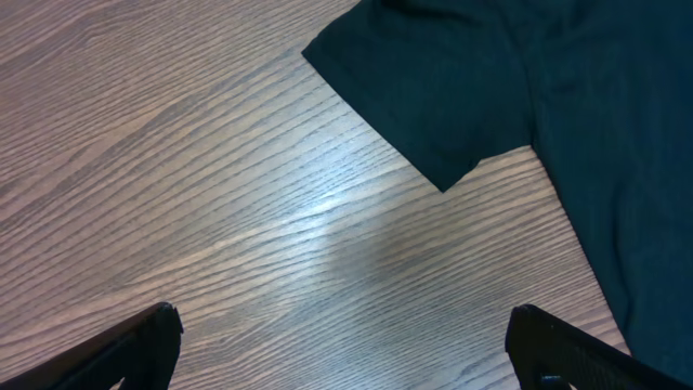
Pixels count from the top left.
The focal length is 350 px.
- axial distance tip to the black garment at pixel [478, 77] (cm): 21.0
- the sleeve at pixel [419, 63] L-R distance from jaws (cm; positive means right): 5.7
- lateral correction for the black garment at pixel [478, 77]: right
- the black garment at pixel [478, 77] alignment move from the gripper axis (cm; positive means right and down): 10.2, -4.1
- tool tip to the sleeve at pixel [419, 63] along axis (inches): 8.5
